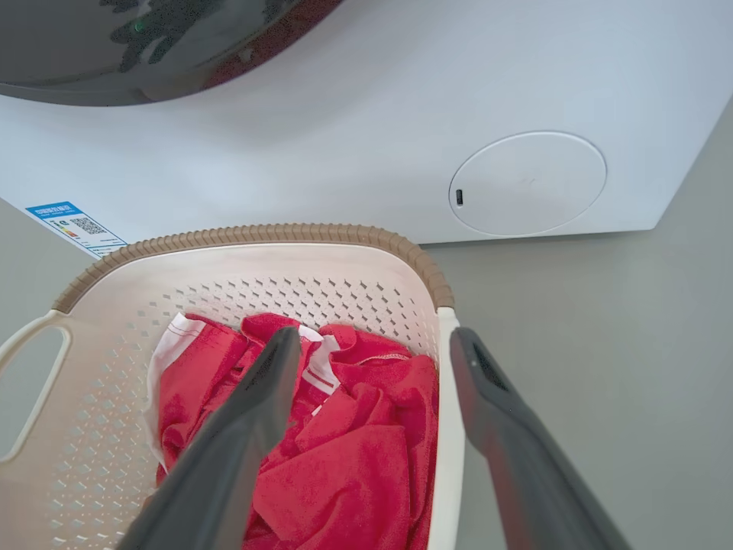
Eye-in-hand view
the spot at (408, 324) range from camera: 23.2 cm.
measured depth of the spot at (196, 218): 33.4 cm.
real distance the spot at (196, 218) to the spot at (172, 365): 12.9 cm.
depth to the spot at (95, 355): 24.7 cm.
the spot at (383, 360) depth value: 25.3 cm.
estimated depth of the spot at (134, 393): 26.4 cm.
